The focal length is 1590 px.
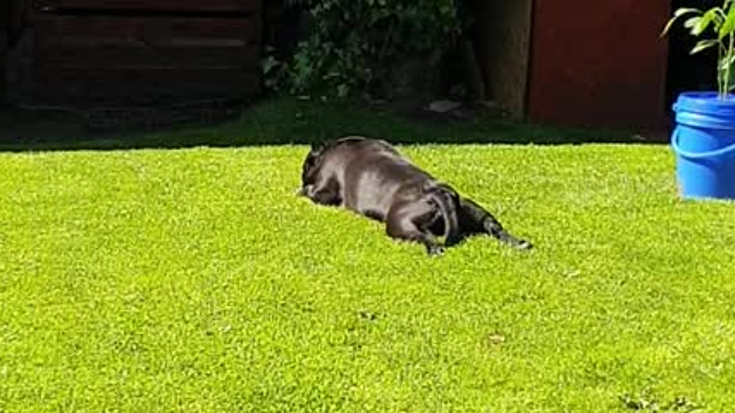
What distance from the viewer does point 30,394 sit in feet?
12.4

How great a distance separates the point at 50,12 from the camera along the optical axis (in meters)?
8.95

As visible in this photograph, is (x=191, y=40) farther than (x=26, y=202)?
Yes

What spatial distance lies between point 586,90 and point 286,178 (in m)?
2.37

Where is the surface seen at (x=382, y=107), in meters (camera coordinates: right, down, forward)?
(0.08, -0.52, 8.33)

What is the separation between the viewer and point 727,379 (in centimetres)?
401

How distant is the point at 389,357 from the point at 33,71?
5.35 meters

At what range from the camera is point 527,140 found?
24.5 feet

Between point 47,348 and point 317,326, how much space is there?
73 centimetres

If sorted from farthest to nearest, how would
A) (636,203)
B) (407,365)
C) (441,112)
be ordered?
(441,112)
(636,203)
(407,365)

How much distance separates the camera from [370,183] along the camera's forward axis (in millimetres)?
5653

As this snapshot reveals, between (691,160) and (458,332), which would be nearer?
(458,332)

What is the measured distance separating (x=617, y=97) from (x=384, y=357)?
4.47 metres

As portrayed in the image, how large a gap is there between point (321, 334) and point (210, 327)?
303 mm

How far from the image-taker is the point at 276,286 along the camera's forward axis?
468 centimetres

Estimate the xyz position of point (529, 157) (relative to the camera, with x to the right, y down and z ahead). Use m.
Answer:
(0.71, -0.21, 6.96)

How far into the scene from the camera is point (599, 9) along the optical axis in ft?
26.9

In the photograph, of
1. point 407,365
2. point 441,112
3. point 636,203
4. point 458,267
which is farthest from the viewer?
point 441,112

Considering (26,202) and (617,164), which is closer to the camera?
(26,202)

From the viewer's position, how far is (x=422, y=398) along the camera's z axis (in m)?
3.82

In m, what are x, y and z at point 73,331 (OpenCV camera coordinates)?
(-0.78, 0.33, 4.23)

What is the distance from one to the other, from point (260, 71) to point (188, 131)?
1.19 metres

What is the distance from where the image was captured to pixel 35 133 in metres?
8.12
